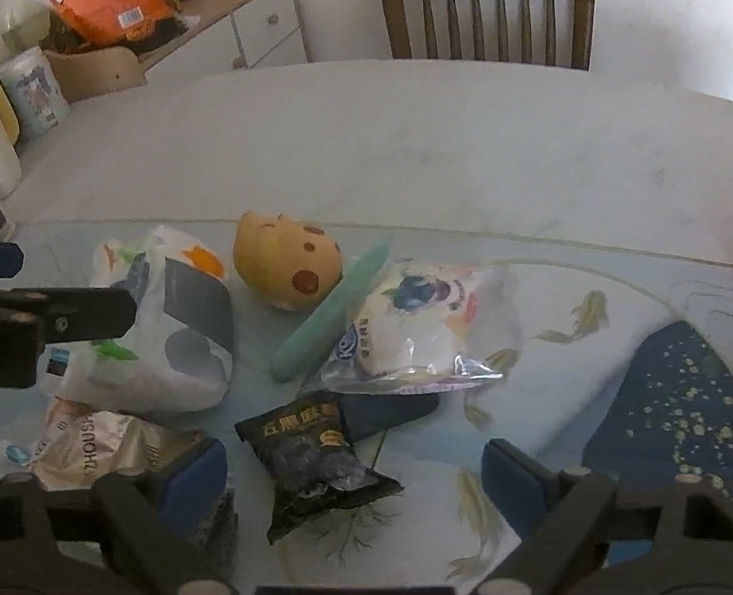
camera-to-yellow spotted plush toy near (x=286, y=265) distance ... 26.6 centimeters.
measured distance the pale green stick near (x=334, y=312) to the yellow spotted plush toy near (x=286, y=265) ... 3.6 centimeters.
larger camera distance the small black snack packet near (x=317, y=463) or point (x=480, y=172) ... Point (x=480, y=172).
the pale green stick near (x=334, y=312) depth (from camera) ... 26.1 centimeters.
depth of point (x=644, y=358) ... 24.3 centimeters.
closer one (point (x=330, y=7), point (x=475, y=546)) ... Point (x=475, y=546).
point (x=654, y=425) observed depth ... 21.6 centimeters.
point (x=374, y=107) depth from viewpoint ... 47.3 centimeters.
